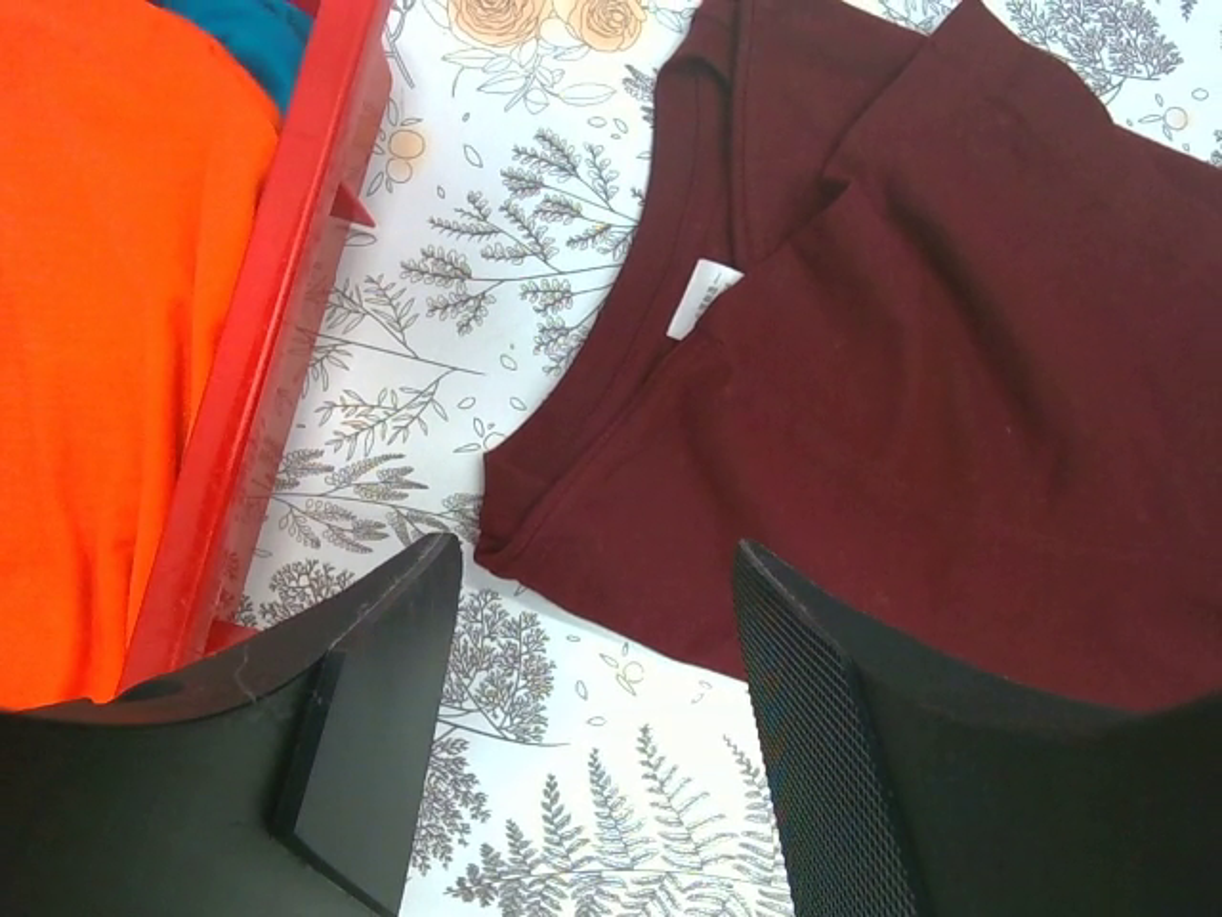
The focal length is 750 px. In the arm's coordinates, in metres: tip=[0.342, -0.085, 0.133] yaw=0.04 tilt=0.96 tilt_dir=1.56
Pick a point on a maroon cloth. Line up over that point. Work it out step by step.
Maroon cloth: at (948, 396)
Spot straight below the gripper: (568, 543)
Gap right in the image ~ 0.134 m
Gap up in the image ~ 0.052 m
Image right, in the arm's axes = (cos(yaw), sin(yaw)) = (cos(0.04), sin(0.04)) = (0.999, 0.040)
Image up, in the arm's axes = (-sin(yaw), cos(yaw)) = (-0.040, 0.999)
Move = gap right * image right + gap up * image up = 0.134 * (0.999, 0.040) + 0.052 * (-0.040, 0.999) = (0.132, 0.057) m
Target = tip + move = (0.342, -0.085) + (0.132, 0.057) = (0.474, -0.028) m
Distance to move = sqrt(0.132**2 + 0.057**2) = 0.144 m
Lined up before moving (within 0.02 m)? 0.144 >= 0.02, so no
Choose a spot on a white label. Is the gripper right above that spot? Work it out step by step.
White label: at (715, 277)
Spot straight below the gripper: (568, 543)
Gap right in the image ~ 0.052 m
Gap up in the image ~ 0.095 m
Image right, in the arm's axes = (cos(yaw), sin(yaw)) = (cos(0.04), sin(0.04)) = (0.999, 0.040)
Image up, in the arm's axes = (-sin(yaw), cos(yaw)) = (-0.040, 0.999)
Move = gap right * image right + gap up * image up = 0.052 * (0.999, 0.040) + 0.095 * (-0.040, 0.999) = (0.048, 0.097) m
Target = tip + move = (0.342, -0.085) + (0.048, 0.097) = (0.390, 0.012) m
Distance to move = sqrt(0.048**2 + 0.097**2) = 0.108 m
Lined up (within 0.02 m)? 0.108 >= 0.02, so no
